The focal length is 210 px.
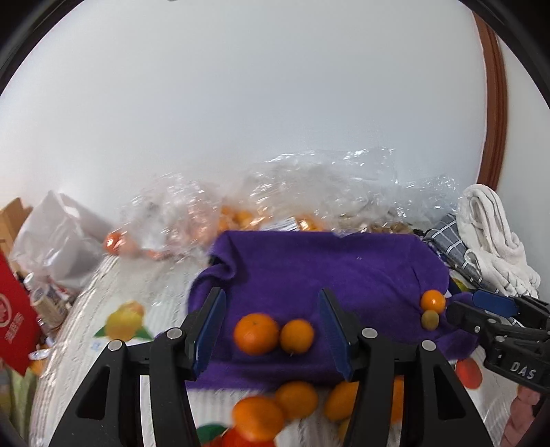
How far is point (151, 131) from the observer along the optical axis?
31.4 centimetres

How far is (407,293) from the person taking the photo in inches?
9.33

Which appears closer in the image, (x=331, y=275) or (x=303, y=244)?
(x=331, y=275)

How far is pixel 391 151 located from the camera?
0.29 meters

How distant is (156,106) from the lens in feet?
0.95

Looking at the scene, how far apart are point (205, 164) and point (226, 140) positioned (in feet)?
0.19

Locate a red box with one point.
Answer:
(13, 309)

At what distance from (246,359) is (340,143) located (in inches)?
14.63

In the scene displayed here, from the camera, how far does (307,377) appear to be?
13.7cm

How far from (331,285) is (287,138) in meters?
0.26

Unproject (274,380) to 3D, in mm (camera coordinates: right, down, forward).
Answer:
(2, 109, 137)

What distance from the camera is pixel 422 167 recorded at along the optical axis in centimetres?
37.8

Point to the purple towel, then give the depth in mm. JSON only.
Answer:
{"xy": [329, 271], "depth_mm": 281}

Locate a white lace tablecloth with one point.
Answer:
(137, 292)

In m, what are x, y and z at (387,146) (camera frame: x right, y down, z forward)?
(0.232, -0.186, 0.355)

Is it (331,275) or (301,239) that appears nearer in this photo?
(331,275)

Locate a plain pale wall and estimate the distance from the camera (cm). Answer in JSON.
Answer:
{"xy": [240, 103], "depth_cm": 30.7}

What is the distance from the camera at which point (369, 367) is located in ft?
0.18

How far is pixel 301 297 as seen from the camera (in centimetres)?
24.2

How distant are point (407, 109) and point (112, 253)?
2.071 ft

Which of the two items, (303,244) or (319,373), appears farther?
(303,244)
